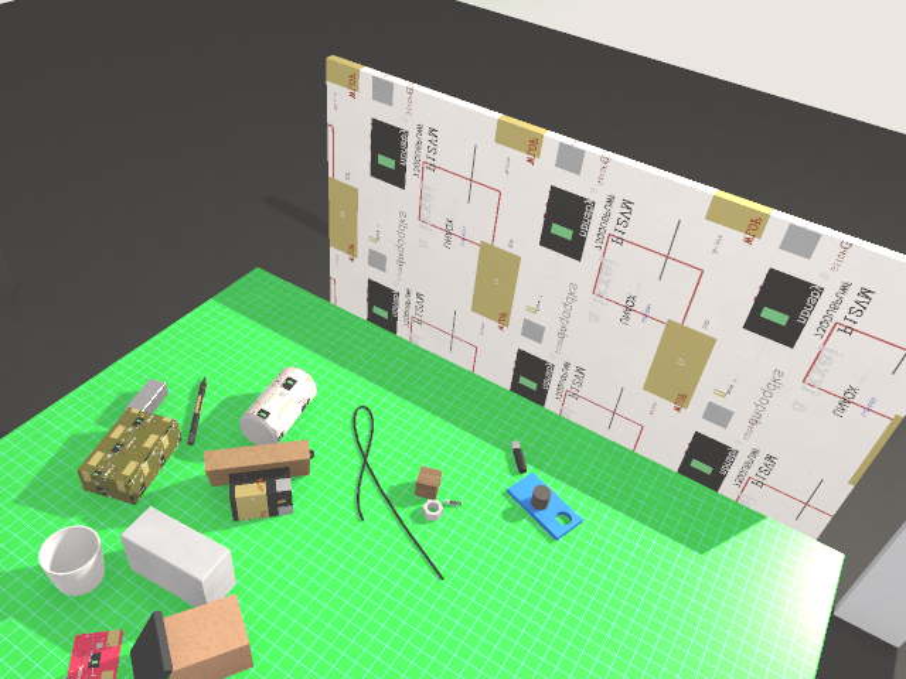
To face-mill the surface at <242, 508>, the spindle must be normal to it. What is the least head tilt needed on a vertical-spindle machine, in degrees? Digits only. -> 90
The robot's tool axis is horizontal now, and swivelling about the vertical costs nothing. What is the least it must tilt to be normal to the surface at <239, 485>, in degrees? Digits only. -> 90
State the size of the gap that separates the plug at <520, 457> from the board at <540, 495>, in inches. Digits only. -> 0.3
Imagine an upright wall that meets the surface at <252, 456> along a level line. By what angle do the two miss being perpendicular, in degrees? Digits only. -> 24
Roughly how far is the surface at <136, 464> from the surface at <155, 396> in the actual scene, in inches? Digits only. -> 5.9
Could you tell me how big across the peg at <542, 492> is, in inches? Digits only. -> 1.0
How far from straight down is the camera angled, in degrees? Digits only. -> 49
